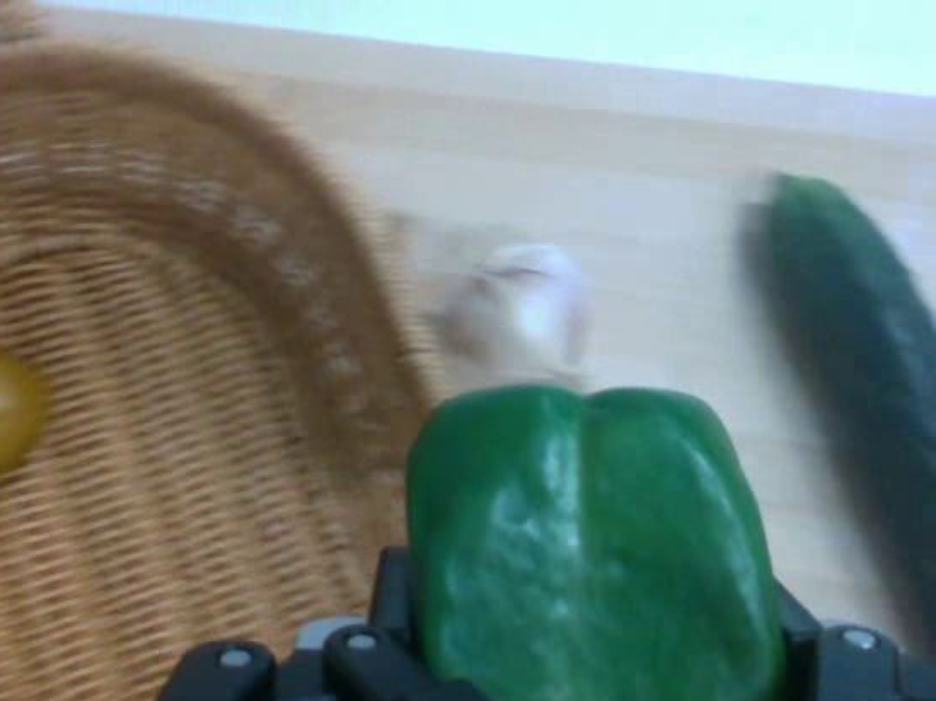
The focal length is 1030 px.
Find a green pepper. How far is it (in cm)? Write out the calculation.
Position in the image: (589, 550)
Endpoints: (416, 571), (769, 571)
Apparent span = 769 − 416 = 353 px
Physical span ≈ 4.7 cm
Depth = focal length × physical span ÷ apparent span = 1030 × 4.7 ÷ 353 = 13.7 cm
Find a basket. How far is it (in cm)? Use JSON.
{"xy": [120, 222], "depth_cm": 38.9}
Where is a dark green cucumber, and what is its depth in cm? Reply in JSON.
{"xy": [855, 311], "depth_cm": 35.6}
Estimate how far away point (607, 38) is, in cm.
40.5
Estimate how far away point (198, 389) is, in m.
0.38
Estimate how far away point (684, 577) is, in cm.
13.8
